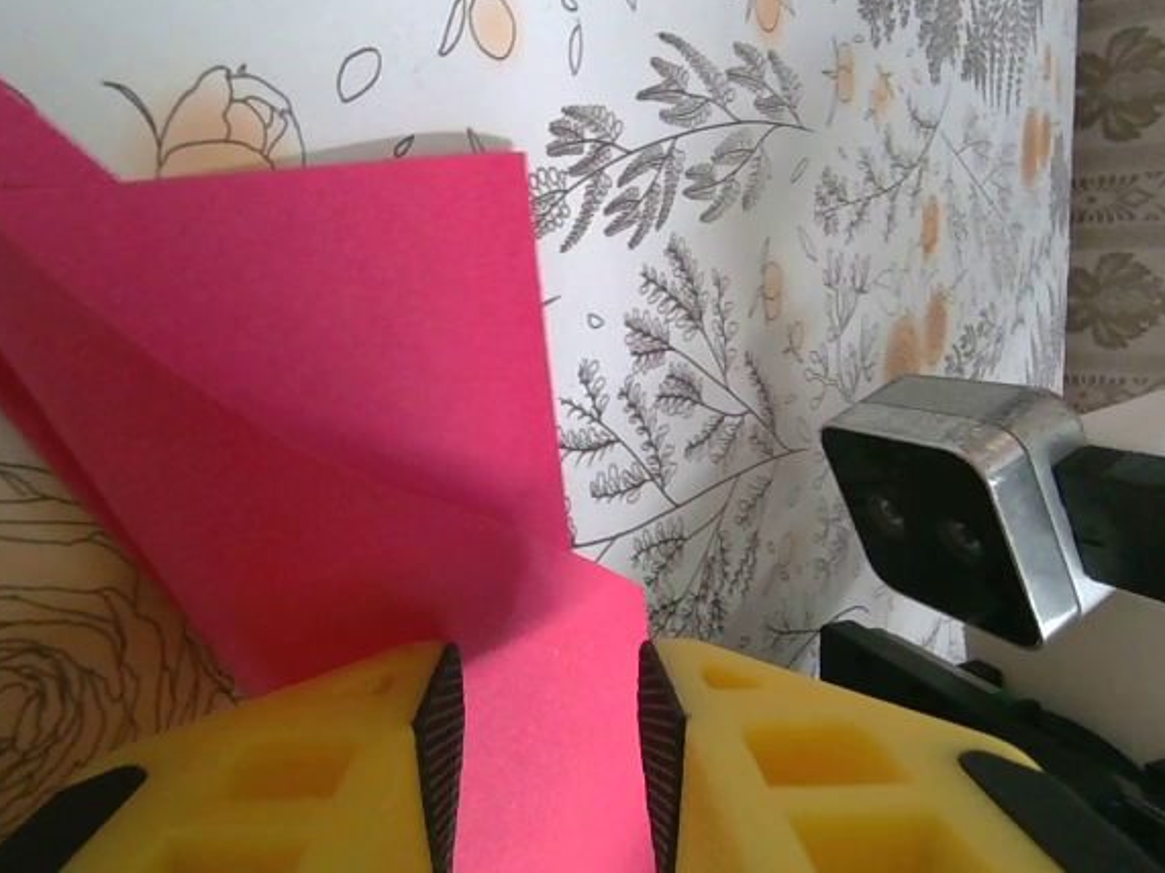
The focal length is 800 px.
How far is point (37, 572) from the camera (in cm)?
7.3
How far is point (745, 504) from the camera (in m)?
0.184
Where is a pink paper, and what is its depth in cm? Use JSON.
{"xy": [280, 372], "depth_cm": 7.9}
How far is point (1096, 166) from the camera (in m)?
0.521
